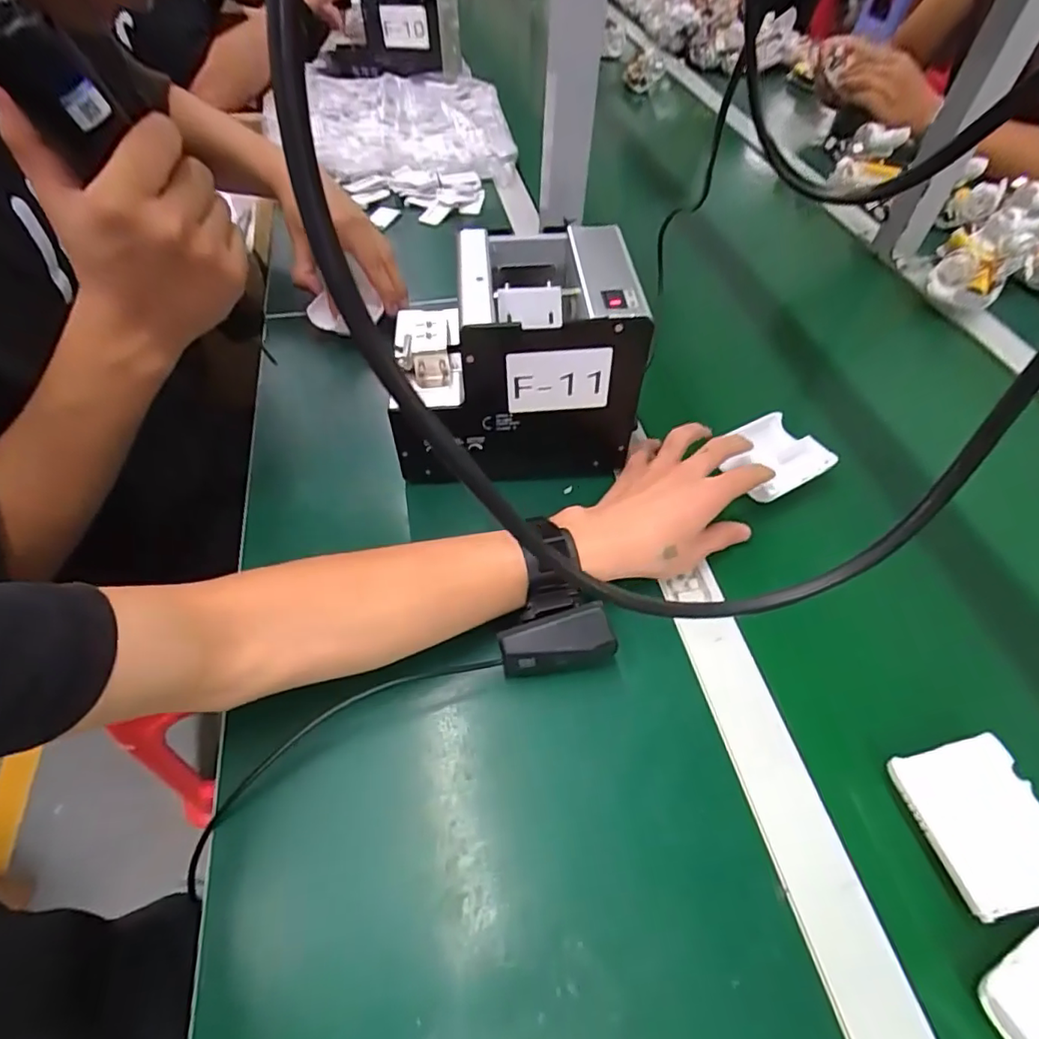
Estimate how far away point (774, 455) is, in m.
0.47
